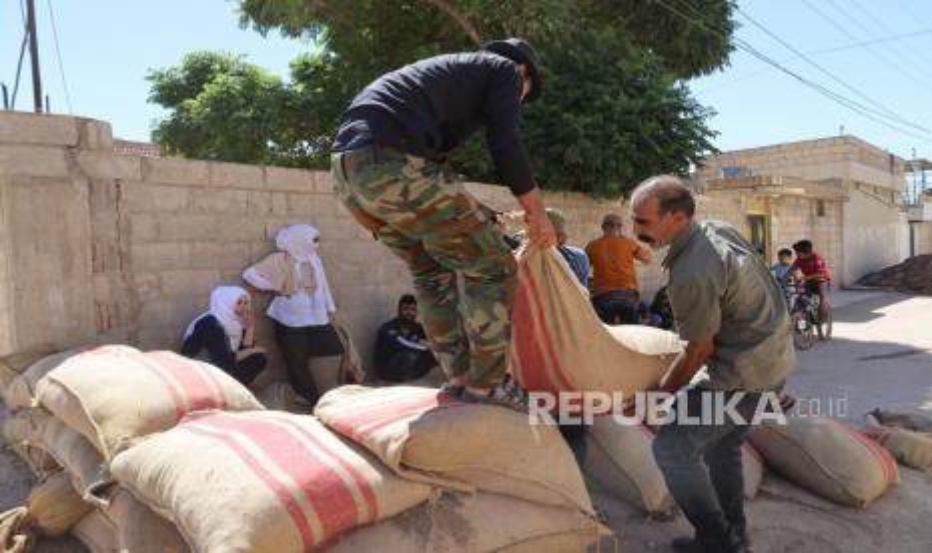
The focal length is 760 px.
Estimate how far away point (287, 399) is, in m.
4.939
